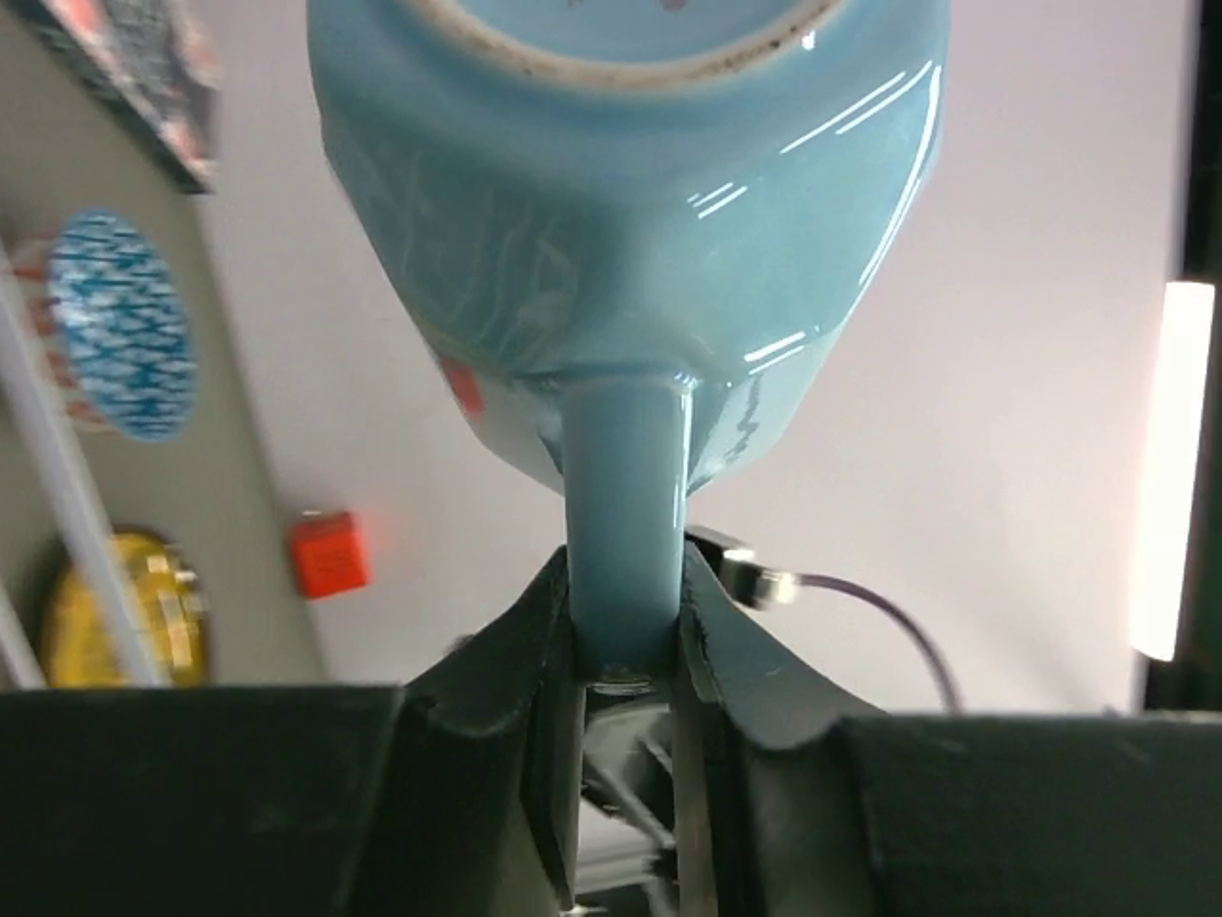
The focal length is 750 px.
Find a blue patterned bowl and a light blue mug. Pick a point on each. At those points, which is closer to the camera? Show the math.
Blue patterned bowl: at (107, 314), depth ≈ 41.6 cm
Light blue mug: at (631, 205), depth ≈ 6.7 cm
Compare the depths: 6.7 < 41.6
Answer: light blue mug
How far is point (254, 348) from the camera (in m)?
0.677
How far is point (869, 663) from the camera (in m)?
0.847
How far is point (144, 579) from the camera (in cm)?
44.0
